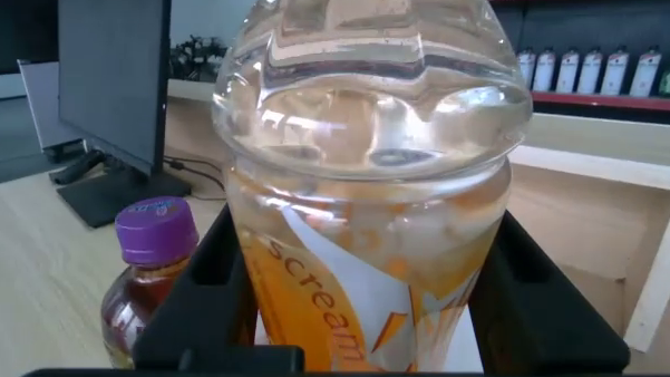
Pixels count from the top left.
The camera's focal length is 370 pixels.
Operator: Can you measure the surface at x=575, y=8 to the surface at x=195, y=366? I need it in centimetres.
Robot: 203.2
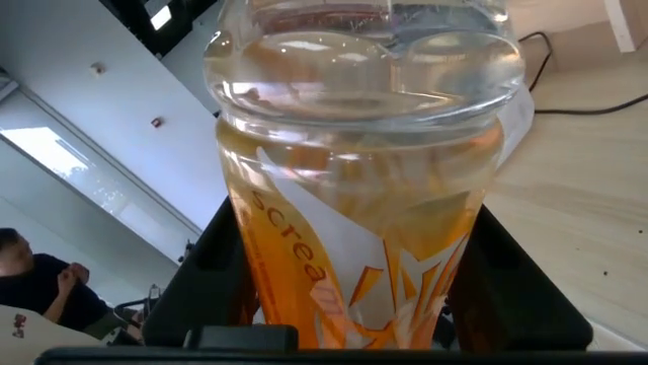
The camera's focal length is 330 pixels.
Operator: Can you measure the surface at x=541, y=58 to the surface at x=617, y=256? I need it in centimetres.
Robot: 45.0
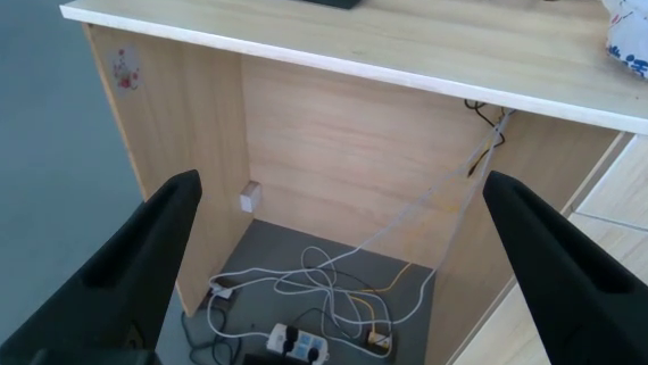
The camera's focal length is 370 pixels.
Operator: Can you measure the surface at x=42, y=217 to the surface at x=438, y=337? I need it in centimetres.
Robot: 155.1
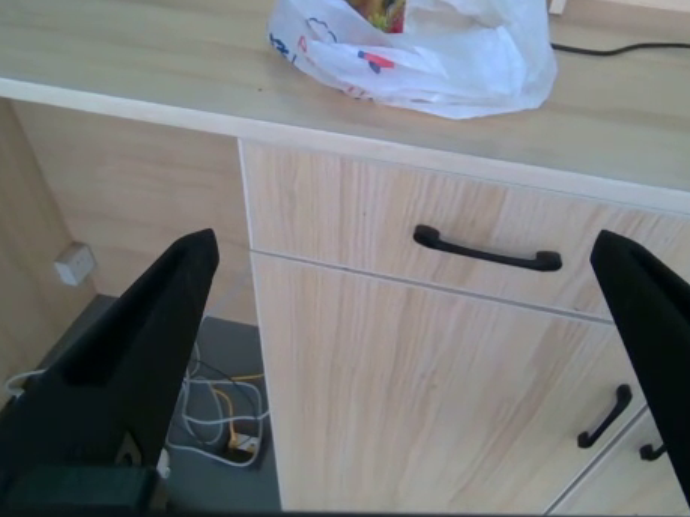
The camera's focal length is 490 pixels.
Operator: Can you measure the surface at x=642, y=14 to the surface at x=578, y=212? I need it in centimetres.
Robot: 47.4
